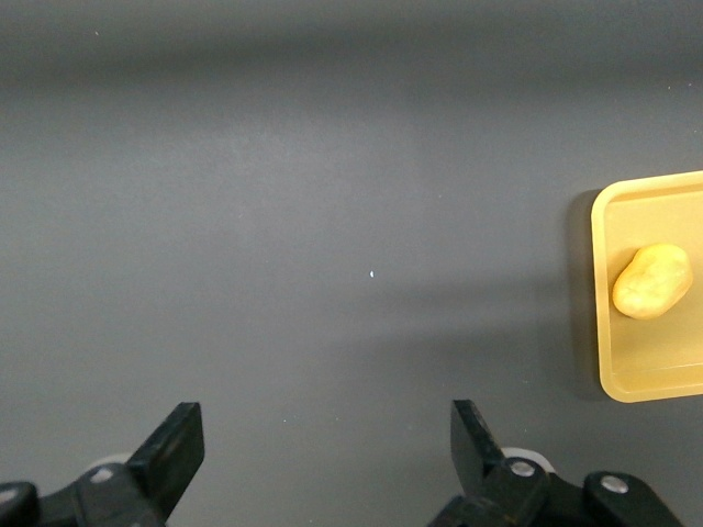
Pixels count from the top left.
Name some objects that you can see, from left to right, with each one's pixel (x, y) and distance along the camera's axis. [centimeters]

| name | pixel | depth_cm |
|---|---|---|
| yellow potato | [658, 276] | 47.1 |
| yellow plastic tray | [662, 357] | 52.7 |

